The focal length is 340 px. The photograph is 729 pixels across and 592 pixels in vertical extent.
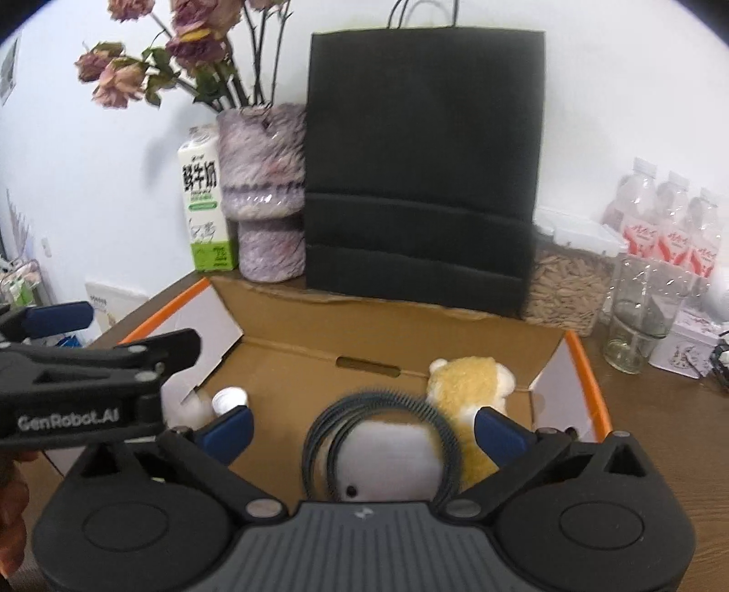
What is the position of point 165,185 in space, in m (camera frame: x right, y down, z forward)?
(-0.415, -0.299, 0.569)

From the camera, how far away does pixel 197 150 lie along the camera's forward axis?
0.397 meters

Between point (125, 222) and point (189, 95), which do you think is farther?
point (125, 222)

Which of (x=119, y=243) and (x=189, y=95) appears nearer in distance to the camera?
(x=189, y=95)

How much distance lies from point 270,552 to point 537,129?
346 mm

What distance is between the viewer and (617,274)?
0.297 metres

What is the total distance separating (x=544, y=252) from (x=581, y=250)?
4.2 cm

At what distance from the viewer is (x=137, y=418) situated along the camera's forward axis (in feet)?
0.272

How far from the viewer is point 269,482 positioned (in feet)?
0.677

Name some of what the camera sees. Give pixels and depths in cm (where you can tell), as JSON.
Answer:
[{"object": "open brown cardboard box", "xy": [292, 319], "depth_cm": 30.6}, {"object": "coiled grey cable", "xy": [378, 405]}]

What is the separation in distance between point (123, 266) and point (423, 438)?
941mm

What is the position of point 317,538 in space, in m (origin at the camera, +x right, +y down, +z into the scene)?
(-0.008, 0.035, 0.048)

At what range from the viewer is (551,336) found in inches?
9.51

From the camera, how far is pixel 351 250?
15.32 inches

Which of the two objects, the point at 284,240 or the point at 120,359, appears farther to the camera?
the point at 284,240

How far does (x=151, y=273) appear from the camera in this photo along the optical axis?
723 millimetres

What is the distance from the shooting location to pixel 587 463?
0.238ft

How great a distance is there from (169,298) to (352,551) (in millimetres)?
485
